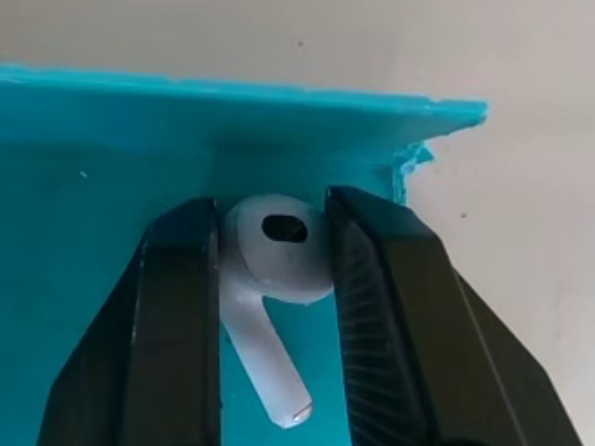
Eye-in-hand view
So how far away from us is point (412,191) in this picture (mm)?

125 mm

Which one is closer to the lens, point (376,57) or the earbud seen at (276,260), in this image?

The earbud seen at (276,260)

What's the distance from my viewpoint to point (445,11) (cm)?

12.9 cm

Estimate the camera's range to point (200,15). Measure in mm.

116 mm

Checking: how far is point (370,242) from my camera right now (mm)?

78 mm

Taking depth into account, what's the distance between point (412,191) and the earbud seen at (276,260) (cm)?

3.9 cm

